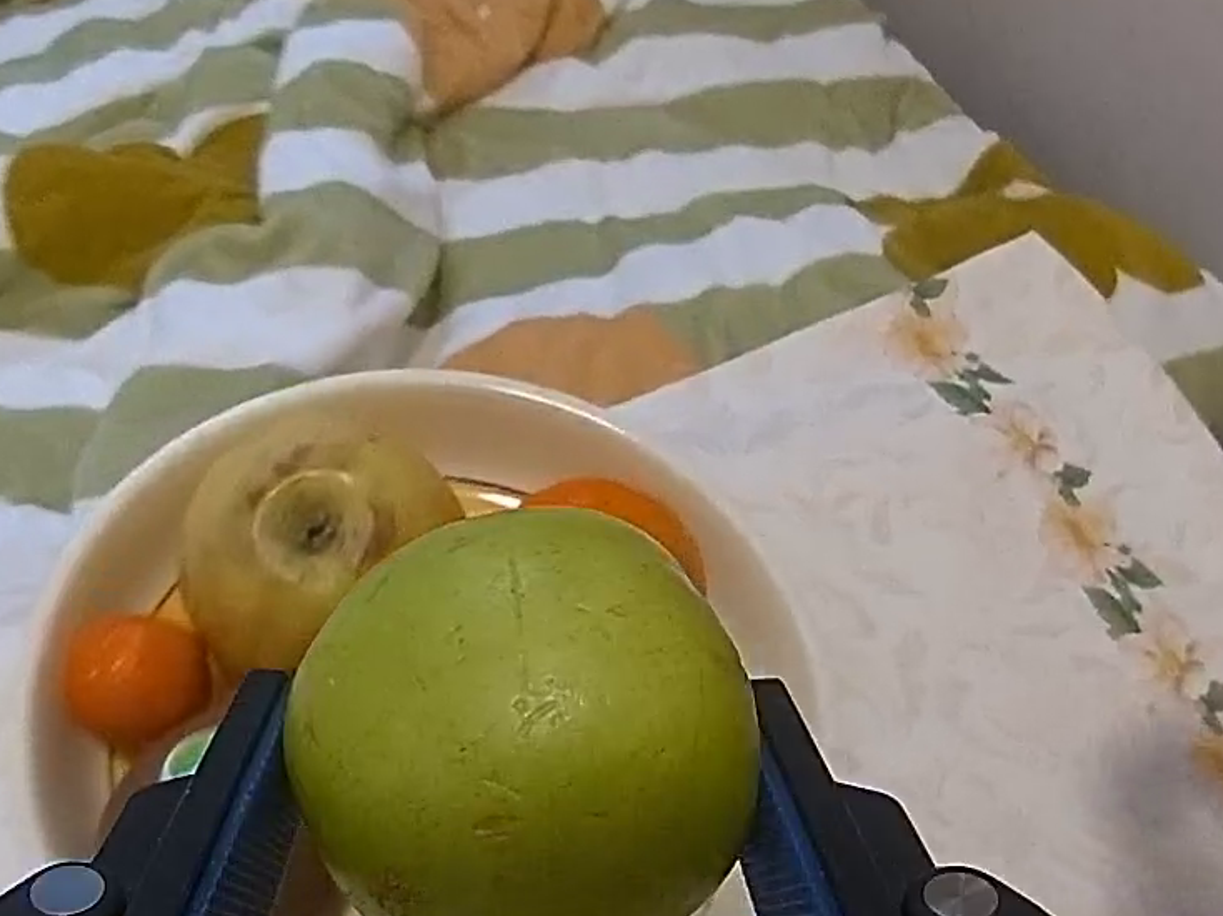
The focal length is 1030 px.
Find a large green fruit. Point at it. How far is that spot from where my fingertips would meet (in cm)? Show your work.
Where the fingertips would meet: pixel (517, 701), depth ≈ 13.1 cm
Large green fruit: pixel (520, 726), depth ≈ 8.5 cm
Ahead = object depth − fingertip depth = 8.5 − 13.1 = -4.6 cm
Right of the fingertips ≈ 0.0 cm
Down from the fingertips ≈ -1.0 cm
Distance = √(ahead² + right² + down²) = √((-4.6)² + 0.0² + (-1.0)²) = 4.7 cm
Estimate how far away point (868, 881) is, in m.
0.075
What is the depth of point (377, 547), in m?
0.222
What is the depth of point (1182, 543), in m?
0.324
